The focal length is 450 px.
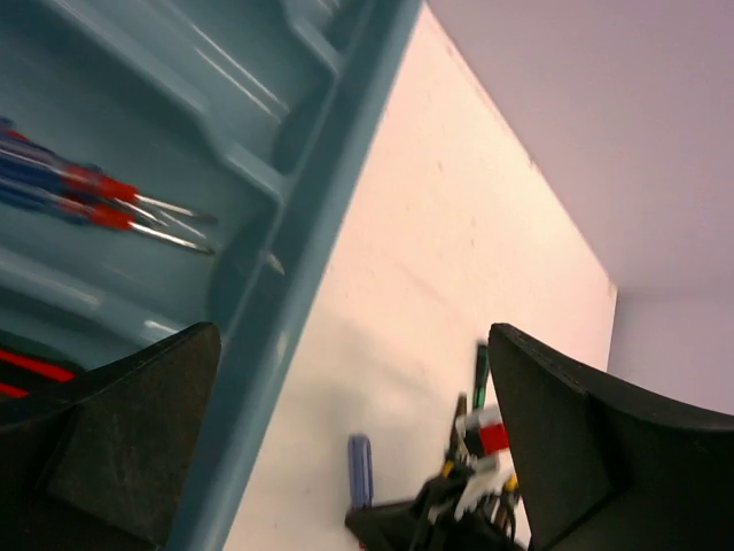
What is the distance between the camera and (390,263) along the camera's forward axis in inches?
17.89

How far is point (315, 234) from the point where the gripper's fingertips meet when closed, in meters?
0.123

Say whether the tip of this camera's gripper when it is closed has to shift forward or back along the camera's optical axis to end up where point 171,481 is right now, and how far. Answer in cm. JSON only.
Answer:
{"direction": "back", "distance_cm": 3.5}

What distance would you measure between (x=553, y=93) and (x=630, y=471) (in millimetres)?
635

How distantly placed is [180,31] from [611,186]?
68.3 centimetres

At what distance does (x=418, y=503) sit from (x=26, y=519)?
297 millimetres

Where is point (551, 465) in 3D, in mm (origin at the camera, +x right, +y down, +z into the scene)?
(40, 41, 99)

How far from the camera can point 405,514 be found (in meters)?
0.338

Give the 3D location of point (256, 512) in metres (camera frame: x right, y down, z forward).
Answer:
(-0.088, 0.178, 0.342)

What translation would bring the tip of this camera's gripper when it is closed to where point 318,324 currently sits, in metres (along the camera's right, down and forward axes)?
(-0.039, 0.021, 0.239)

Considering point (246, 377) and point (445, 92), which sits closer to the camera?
point (246, 377)

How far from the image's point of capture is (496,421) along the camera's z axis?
31.3cm

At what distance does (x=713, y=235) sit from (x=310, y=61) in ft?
2.581

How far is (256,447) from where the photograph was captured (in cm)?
23.5

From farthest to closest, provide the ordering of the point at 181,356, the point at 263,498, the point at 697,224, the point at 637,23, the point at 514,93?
the point at 697,224 → the point at 514,93 → the point at 637,23 → the point at 263,498 → the point at 181,356

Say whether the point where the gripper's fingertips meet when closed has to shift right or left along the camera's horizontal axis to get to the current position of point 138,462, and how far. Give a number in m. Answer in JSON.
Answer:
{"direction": "left", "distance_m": 0.046}

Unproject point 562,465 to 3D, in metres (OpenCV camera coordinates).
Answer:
(0.040, 0.038, 0.092)

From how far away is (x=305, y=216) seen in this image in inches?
10.47

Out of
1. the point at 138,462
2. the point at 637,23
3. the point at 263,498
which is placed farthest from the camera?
the point at 637,23

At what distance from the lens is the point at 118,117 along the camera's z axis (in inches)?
9.87

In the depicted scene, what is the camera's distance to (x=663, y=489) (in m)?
0.061

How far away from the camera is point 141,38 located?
10.99 inches

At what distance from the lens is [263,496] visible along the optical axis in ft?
1.137

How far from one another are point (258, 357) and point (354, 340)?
18.3 cm

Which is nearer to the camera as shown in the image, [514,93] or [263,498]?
[263,498]

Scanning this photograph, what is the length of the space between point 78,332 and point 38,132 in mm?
111

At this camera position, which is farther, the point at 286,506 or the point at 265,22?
the point at 286,506
